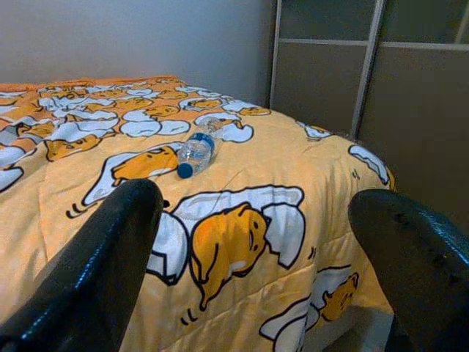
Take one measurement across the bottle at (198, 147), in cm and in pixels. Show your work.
Actual size ≈ 6.3 cm
Edge pixels: (188, 139), (212, 158)
Apparent size = sqrt((212 - 188)^2 + (158 - 139)^2) = 31 px
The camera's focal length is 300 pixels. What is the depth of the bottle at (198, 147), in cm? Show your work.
Distance = focal length * actual size / apparent size = 300 * 6.3 / 31 = 61.0 cm
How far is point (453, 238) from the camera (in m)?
0.066
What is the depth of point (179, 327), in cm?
43.5
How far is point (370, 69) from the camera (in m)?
1.354
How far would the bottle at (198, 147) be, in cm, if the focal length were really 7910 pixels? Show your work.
Distance = focal length * actual size / apparent size = 7910 * 6.3 / 31 = 1607.5 cm
